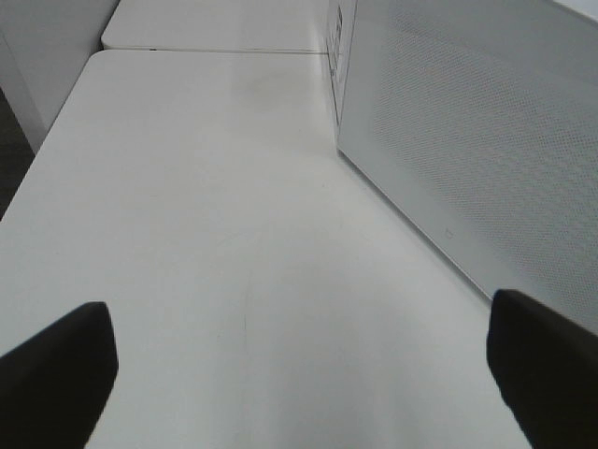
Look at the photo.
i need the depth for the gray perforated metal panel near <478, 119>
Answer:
roughly 13.8 in
